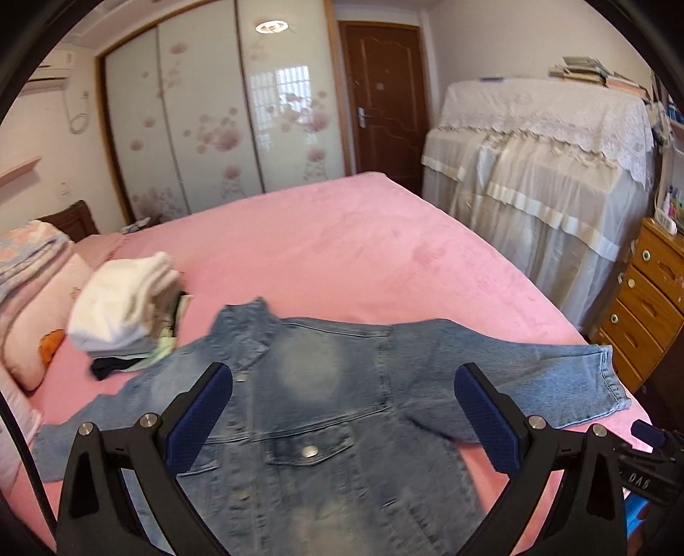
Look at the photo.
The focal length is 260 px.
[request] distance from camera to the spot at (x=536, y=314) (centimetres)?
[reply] About 43.6cm
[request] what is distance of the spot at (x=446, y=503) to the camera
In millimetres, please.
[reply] About 217mm
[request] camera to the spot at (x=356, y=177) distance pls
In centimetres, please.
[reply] About 141.1cm
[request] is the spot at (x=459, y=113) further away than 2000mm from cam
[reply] No
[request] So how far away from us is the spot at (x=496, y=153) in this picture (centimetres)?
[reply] About 100.5cm
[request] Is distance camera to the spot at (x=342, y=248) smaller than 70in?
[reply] Yes
